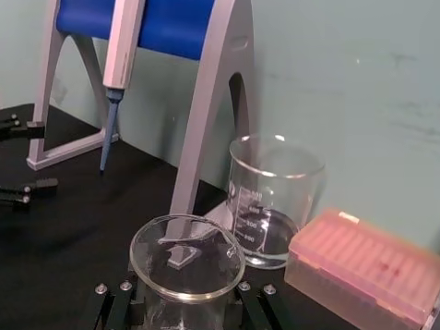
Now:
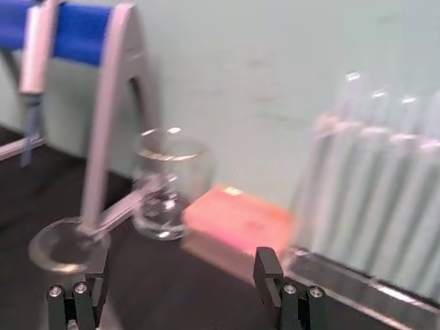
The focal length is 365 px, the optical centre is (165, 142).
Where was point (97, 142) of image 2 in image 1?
[189, 151]
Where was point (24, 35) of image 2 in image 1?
[108, 23]
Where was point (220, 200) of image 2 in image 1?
[334, 229]
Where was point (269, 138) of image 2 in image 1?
[407, 155]
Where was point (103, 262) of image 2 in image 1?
on the gripper
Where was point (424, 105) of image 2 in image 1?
out of view
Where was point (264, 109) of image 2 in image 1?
[403, 118]
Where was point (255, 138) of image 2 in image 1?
[386, 153]
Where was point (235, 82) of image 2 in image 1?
[364, 82]
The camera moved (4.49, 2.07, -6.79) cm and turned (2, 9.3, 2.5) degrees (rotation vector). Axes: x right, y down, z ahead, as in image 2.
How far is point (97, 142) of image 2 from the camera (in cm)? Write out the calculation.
Match in image 1: (189, 151)
Lens distortion: small
Corrected for the turn = (189, 151) rotated by (-2, -9.3, -2.5) degrees = (130, 164)
Disparity in x = 130 − 97 = 33 px
Pixels from centre = 130 − 165 = -35 px
Depth = (focal length × move right − pixels from centre × move ahead) ÷ disparity = (365 × 4.49 − (-35) × (-6.79)) ÷ 33 = (1638.85 − 237.65) ÷ 33 = 1401.2 ÷ 33 = 42.5 cm
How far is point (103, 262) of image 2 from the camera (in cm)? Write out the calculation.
Match in image 1: it moves with the camera, so can't triangulate
Depth ≈ 15.2 cm
